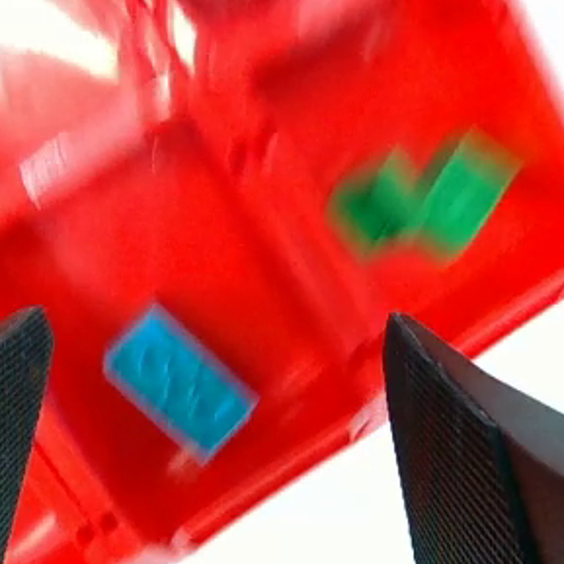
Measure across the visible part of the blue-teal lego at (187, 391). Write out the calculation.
Actual size ≈ 6.8 cm
Edges: (124, 333), (233, 433)
Apparent size = √((233 − 124)² + (433 − 333)²) = 148 px
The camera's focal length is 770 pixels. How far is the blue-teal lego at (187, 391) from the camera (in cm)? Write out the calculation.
Depth = focal length × actual size ÷ apparent size = 770 × 6.8 ÷ 148 = 35.4 cm
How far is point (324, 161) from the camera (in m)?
0.36
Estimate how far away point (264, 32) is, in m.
0.27
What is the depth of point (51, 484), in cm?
27.8
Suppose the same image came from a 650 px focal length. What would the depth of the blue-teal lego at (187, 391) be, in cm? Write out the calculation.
Depth = focal length × actual size ÷ apparent size = 650 × 6.8 ÷ 148 = 29.9 cm
